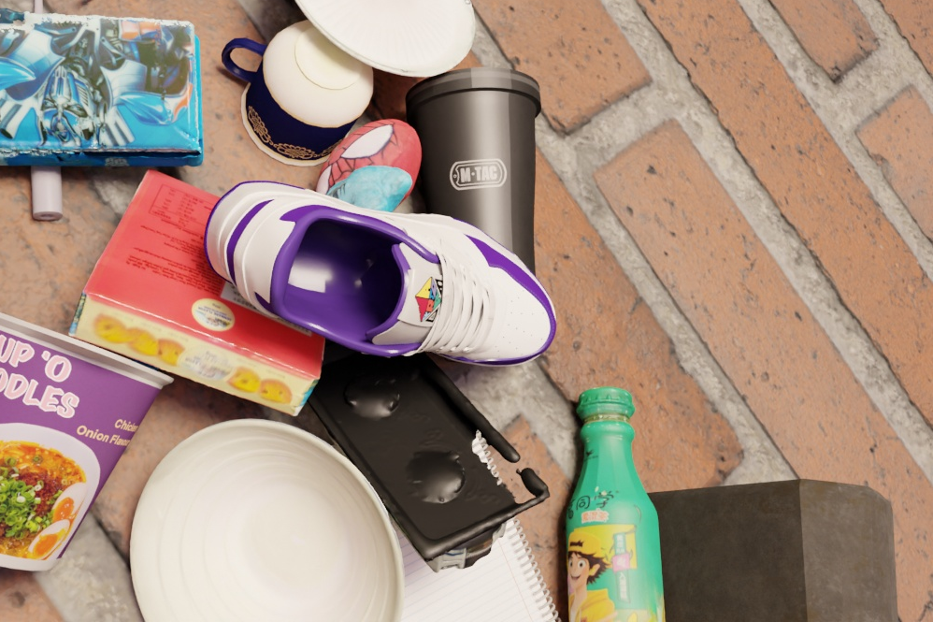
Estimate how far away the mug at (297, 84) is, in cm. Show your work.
Edge pixels: (227, 43), (347, 133)
Actual span across the view ≈ 11.0 cm
Apparent span = √((347 − 227)² + (133 − 43)²) = 150 px
Focal length ≈ 860 px
Distance = focal length × actual span / apparent span = 860 × 11.0 / 150 = 63.1 cm
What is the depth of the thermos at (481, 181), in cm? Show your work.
Edge pixels: (527, 75), (529, 269)
Actual span across the view ≈ 14.8 cm
Apparent span = √((529 − 527)² + (269 − 75)²) = 194 px
Distance = focal length × actual span / apparent span = 860 × 14.8 / 194 = 65.6 cm
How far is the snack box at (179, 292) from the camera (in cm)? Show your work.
Edge pixels: (92, 271), (323, 358)
Actual span across the view ≈ 15.9 cm
Apparent span = √((323 − 92)² + (358 − 271)²) = 247 px
Distance = focal length × actual span / apparent span = 860 × 15.9 / 247 = 55.4 cm
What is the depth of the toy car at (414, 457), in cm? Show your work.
Edge pixels: (327, 343), (495, 537)
Actual span across the view ≈ 16.8 cm
Apparent span = √((495 − 327)² + (537 − 343)²) = 257 px
Distance = focal length × actual span / apparent span = 860 × 16.8 / 257 = 56.2 cm
